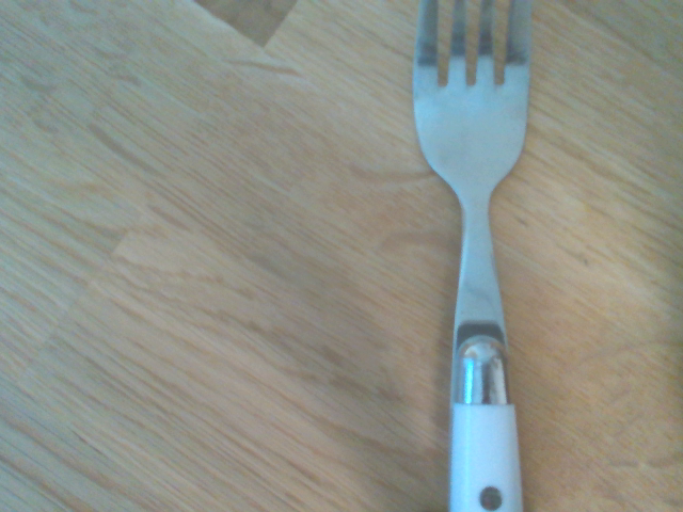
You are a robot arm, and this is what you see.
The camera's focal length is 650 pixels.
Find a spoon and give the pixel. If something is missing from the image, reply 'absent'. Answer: absent
distance from camera to the spot at <149, 48>? Answer: It's 6.4 inches away.
Is a fork in the frame? Answer yes or no. Answer: yes
What distance separates the spot at <524, 281> from the spot at <191, 319>? Answer: My estimate is 3.1 inches.
